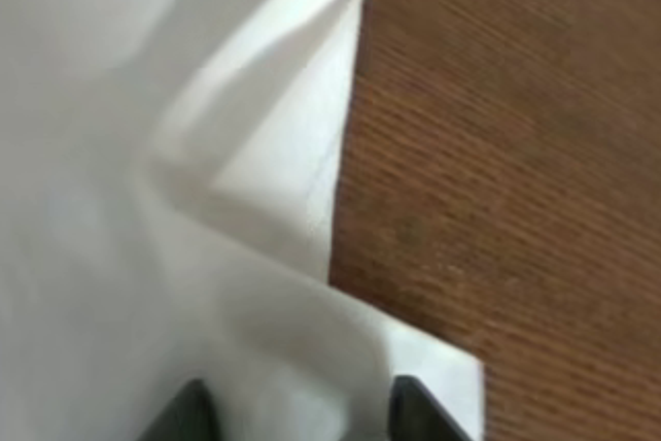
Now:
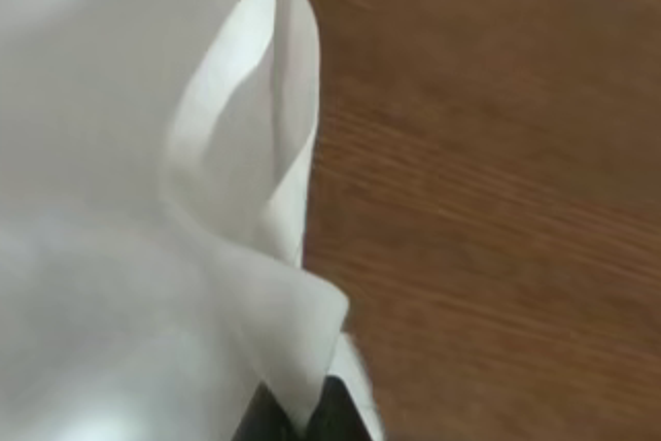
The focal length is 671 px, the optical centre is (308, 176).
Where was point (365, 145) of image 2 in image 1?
[449, 152]
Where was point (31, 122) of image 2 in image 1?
[90, 85]
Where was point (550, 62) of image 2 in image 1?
[644, 83]
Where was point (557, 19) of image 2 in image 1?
[653, 37]
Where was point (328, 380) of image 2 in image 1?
on the gripper
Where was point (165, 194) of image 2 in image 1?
[232, 184]
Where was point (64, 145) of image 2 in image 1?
[125, 115]
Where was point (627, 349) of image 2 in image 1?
out of view
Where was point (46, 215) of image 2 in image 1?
[97, 194]
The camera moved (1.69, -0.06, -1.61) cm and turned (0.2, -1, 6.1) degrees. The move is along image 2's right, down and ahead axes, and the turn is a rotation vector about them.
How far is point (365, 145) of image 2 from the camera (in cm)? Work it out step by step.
In image 1: (449, 152)
Lens distortion: small
Without the rotation = (449, 152) rotated by (-0.2, 1, -6.1) degrees = (458, 139)
Parallax in x = 458 - 365 = 93 px
Pixels from centre = 458 - 308 = 150 px
Depth = (focal length × move right - pixels from centre × move ahead) / parallax = (671 × 1.69 - 150 × (-1.61)) / 93 = (1133.99 - (-241.5)) / 93 = 1375.49 / 93 = 14.8 cm
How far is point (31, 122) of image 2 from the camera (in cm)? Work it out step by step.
In image 1: (90, 85)
Lens distortion: small
Without the rotation = (90, 85) rotated by (-0.2, 1, -6.1) degrees = (95, 111)
Parallax in x = 95 - 31 = 64 px
Pixels from centre = 95 - 308 = -213 px
Depth = (focal length × move right - pixels from centre × move ahead) / parallax = (671 × 1.69 - (-213) × (-1.61)) / 64 = (1133.99 - 342.93) / 64 = 791.06 / 64 = 12.4 cm
